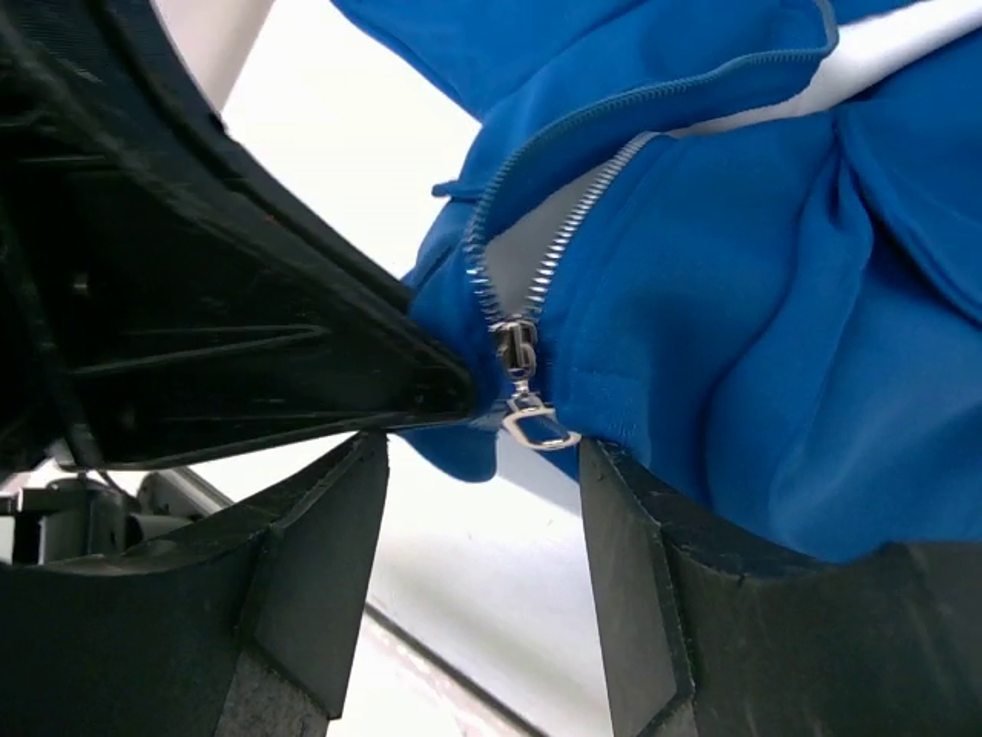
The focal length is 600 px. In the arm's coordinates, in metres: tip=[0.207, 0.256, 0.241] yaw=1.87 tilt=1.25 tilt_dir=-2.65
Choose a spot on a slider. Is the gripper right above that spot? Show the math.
Slider: pixel (514, 346)
Spot straight below the gripper: (481, 441)
Gap right in the image ~ 0.013 m
Gap up in the image ~ 0.021 m
Image right, in the arm's axes = (cos(yaw), sin(yaw)) = (cos(1.87), sin(1.87)) = (-0.295, 0.956)
Image up, in the arm's axes = (-sin(yaw), cos(yaw)) = (-0.956, -0.295)
Move = gap right * image right + gap up * image up = 0.013 * (-0.295, 0.956) + 0.021 * (-0.956, -0.295) = (-0.024, 0.006) m
New position = tip + move = (0.207, 0.256) + (-0.024, 0.006) = (0.183, 0.262) m
Length of the move = sqrt((-0.024)**2 + 0.006**2) = 0.025 m
Lined up (within 0.02 m)? 0.025 >= 0.02, so no
